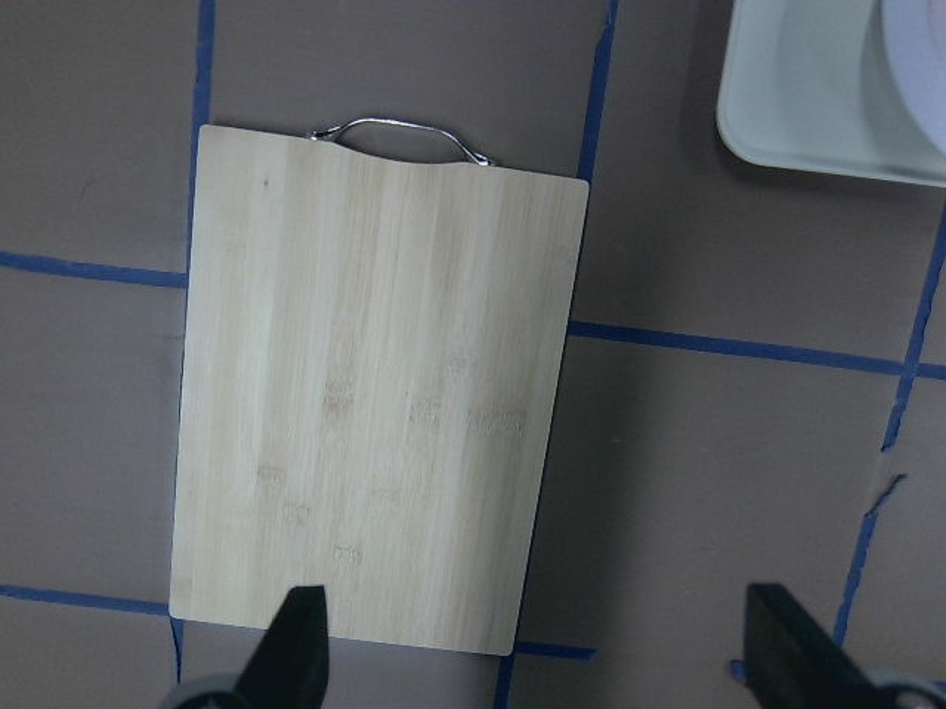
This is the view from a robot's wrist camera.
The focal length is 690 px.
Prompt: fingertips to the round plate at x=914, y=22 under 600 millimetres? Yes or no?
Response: Yes

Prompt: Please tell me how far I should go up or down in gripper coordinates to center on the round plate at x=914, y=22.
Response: 232 millimetres up

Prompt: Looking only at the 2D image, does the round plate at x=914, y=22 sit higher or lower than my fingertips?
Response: Higher

